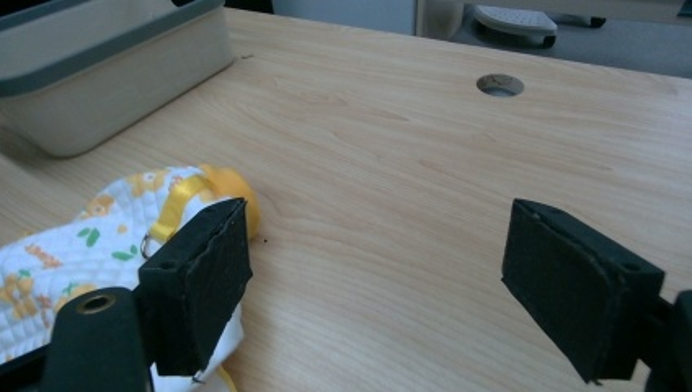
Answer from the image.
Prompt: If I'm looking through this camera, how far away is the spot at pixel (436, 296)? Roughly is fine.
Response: I'd say 9 in.

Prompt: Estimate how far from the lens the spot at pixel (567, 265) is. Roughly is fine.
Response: Around 3 in.

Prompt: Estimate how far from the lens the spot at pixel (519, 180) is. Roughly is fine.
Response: Roughly 11 in.

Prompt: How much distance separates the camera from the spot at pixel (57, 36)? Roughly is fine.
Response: It's roughly 18 in from the lens.

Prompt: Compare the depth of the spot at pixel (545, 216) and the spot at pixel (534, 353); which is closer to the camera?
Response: Closer: the spot at pixel (545, 216)

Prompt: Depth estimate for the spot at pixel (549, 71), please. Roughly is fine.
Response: About 16 in.

